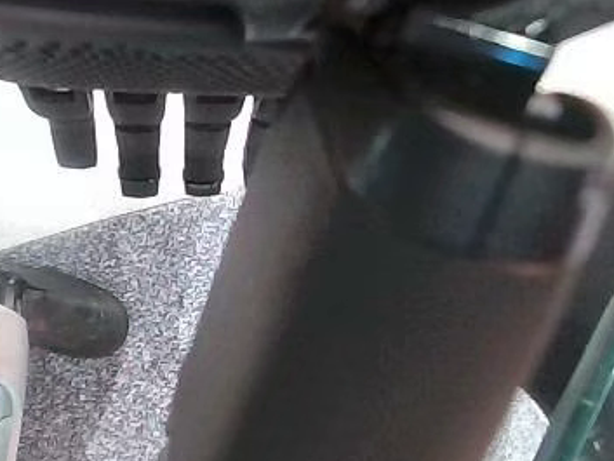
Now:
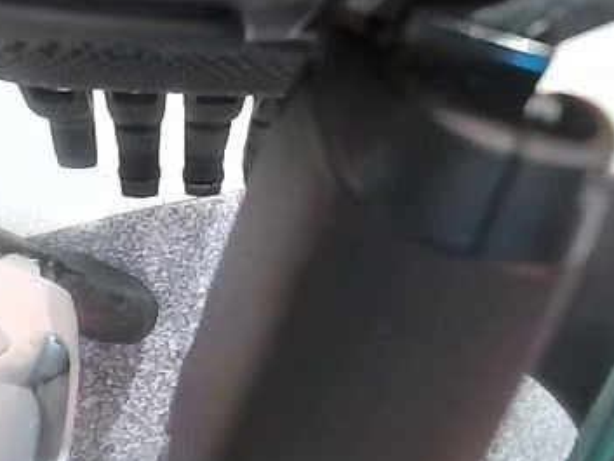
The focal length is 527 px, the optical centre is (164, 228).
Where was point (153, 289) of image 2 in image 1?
[124, 299]
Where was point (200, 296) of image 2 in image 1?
[173, 304]
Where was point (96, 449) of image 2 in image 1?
out of view
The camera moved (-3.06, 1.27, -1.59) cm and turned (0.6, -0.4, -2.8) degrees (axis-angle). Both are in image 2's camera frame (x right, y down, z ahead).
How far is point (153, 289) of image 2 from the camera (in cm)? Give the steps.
Match in image 1: (124, 299)
Lens distortion: small
Corrected for the turn = (124, 299) rotated by (-0.6, 0.4, 2.8) degrees = (124, 303)
Shift in x = 124 − 153 = -29 px
Pixels from centre = 124 − 164 = -40 px
Depth = (focal length × move right − pixels from centre × move ahead) ÷ shift = (527 × (-3.06) − (-40) × (-1.59)) ÷ (-29) = (-1612.62 − 63.6) ÷ (-29) = -1676.22 ÷ (-29) = 57.8 cm
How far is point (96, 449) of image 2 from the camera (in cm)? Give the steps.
Match in image 1: out of view, so can't triangulate
Depth by eye ≈ 54.9 cm
